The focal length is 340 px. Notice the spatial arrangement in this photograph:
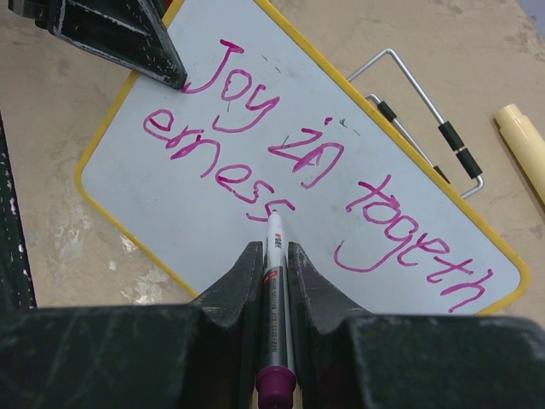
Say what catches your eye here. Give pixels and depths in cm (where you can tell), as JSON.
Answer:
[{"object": "marker", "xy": [276, 281], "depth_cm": 11.9}, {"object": "whiteboard", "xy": [153, 187], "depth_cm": 25.8}, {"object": "wire stand", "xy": [450, 135]}]

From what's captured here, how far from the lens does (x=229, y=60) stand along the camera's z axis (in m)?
0.215

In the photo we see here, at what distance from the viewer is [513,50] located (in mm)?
465

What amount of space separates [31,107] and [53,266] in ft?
0.584

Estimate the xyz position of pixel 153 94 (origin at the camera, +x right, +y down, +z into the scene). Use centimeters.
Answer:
(-8.8, -8.1, 23.3)

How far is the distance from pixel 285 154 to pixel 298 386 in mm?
169

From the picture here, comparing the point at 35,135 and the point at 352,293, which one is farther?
the point at 35,135

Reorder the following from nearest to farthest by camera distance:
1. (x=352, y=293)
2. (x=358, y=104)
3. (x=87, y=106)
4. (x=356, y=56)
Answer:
(x=358, y=104), (x=352, y=293), (x=87, y=106), (x=356, y=56)

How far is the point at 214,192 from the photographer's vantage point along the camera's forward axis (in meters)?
0.248

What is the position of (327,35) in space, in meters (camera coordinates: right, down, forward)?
(0.063, -0.227, 0.434)

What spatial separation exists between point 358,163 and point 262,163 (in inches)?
2.56

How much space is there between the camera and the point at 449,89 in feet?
1.411

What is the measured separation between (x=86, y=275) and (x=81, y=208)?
0.068 meters

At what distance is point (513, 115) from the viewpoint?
39.9 centimetres

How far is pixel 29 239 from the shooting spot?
0.319 meters

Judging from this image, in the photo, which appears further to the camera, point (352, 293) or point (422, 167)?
point (352, 293)

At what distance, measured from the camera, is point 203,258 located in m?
0.268

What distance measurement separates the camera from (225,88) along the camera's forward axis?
0.222 metres
